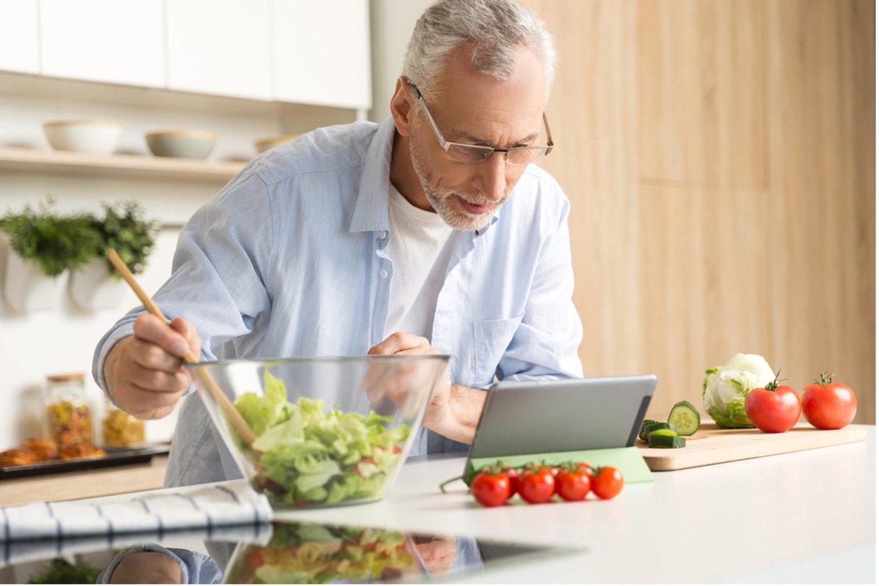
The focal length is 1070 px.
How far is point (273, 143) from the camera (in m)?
3.209
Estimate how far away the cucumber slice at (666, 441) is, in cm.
152.7
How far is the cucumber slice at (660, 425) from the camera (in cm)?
157.6
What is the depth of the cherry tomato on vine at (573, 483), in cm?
118.0
